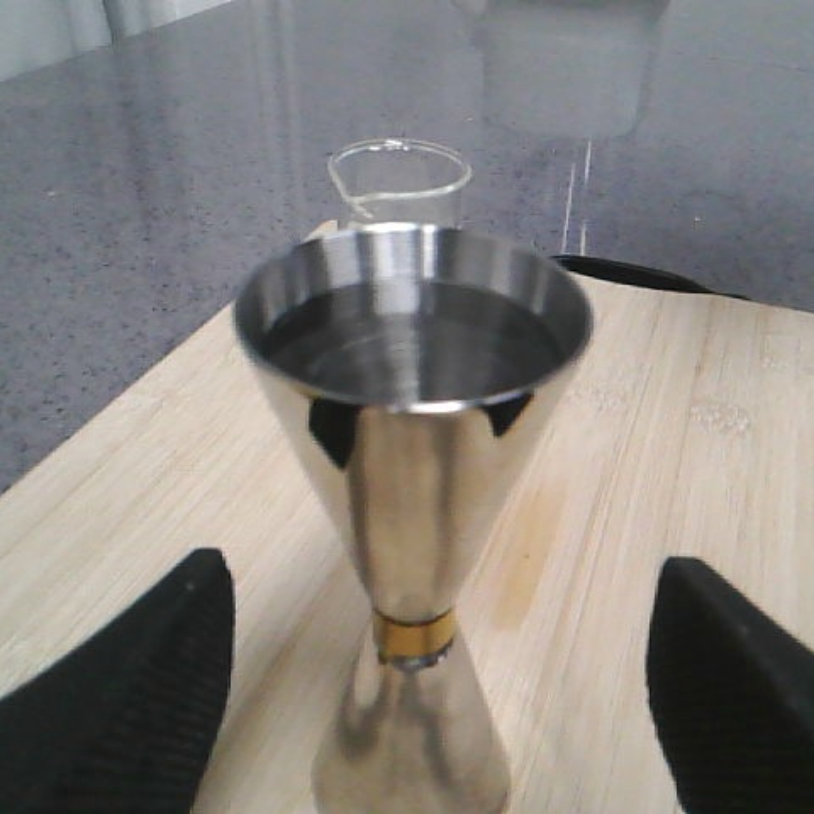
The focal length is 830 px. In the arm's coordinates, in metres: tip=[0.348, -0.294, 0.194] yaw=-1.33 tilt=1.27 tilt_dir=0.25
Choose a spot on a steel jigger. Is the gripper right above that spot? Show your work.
Steel jigger: pixel (416, 492)
Going straight down, the gripper lands at: (445, 610)
Gap right in the picture ≈ -0.003 m
Gap up in the picture ≈ 0.003 m
Picture right, in the arm's axes = (cos(yaw), sin(yaw)) = (cos(-1.33), sin(-1.33)) = (0.238, -0.971)
Picture up, in the arm's axes = (-sin(yaw), cos(yaw)) = (0.971, 0.238)
Move = gap right * picture right + gap up * picture up = -0.003 * (0.238, -0.971) + 0.003 * (0.971, 0.238) = (0.002, 0.004) m
New position = tip + move = (0.348, -0.294) + (0.002, 0.004) = (0.350, -0.290) m
Distance to move = sqrt(0.002^2 + 0.004^2) = 0.004 m
Lined up (within 0.02 m)? 0.004 < 0.02, so yes
